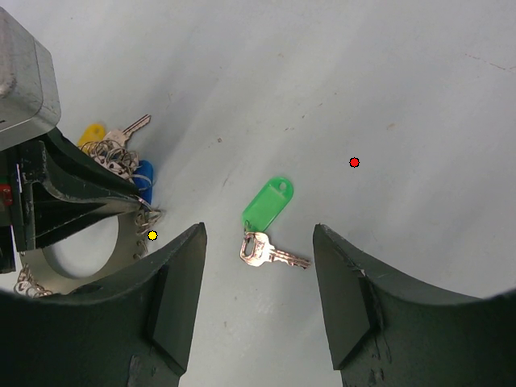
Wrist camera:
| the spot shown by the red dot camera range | 23 cm |
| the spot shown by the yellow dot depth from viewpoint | 27 cm |
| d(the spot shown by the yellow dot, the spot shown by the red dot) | 17 cm |
